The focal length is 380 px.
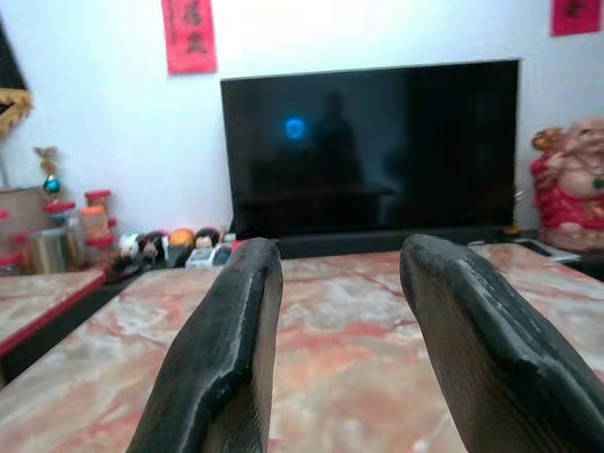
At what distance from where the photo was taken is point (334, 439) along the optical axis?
1.100 ft

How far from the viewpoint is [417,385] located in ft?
1.307

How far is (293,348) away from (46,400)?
0.289m

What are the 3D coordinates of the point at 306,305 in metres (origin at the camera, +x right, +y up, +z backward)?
(0.005, -0.137, -0.623)

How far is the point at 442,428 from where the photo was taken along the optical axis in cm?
33.7

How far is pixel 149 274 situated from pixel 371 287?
20.65 inches

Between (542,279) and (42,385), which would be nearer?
(42,385)

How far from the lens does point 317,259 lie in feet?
2.866

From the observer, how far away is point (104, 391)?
0.436m

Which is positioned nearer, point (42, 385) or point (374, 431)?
point (374, 431)

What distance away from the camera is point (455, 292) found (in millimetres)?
70

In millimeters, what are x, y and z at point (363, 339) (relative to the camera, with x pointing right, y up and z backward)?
(81, -155, -501)

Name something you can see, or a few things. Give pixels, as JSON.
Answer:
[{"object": "dark TV", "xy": [369, 151]}]

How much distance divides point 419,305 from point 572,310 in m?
0.577

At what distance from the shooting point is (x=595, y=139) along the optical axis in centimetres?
126.6

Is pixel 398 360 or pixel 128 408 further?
pixel 398 360

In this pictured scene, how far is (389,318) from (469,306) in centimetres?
51.0

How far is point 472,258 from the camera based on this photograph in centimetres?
7.7
